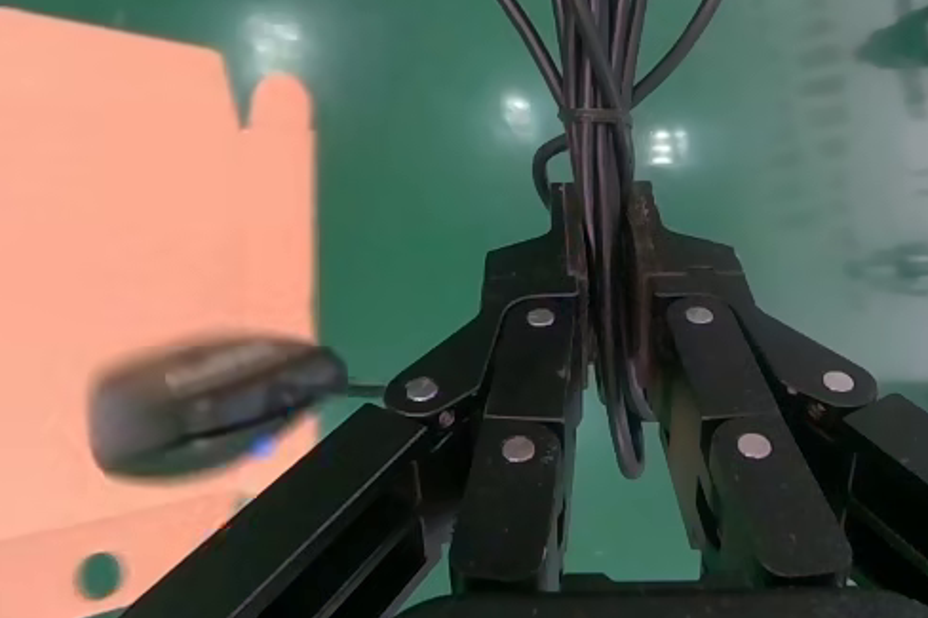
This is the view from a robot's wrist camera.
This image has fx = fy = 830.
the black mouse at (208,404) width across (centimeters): 8.1
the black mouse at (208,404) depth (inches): 21.0
